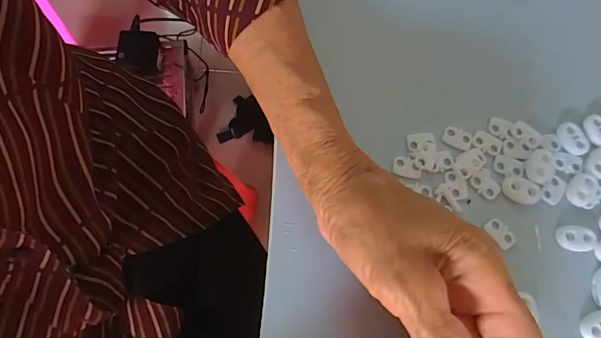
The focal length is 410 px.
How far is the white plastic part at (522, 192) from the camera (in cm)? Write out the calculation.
Endpoints: (502, 181), (541, 199)
True span ≈ 2.6 cm
Span in pixels = √((541 − 502)² + (199 − 181)²) = 43 px
Distance from the camera = focal length × true span / span in pixels = 410 × 2.6 / 43 = 24.8 cm
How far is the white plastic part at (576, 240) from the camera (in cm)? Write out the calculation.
Endpoints: (555, 238), (597, 240)
True span ≈ 2.5 cm
Span in pixels = √((597 − 555)² + (240 − 238)²) = 42 px
Distance from the camera = focal length × true span / span in pixels = 410 × 2.5 / 42 = 24.4 cm
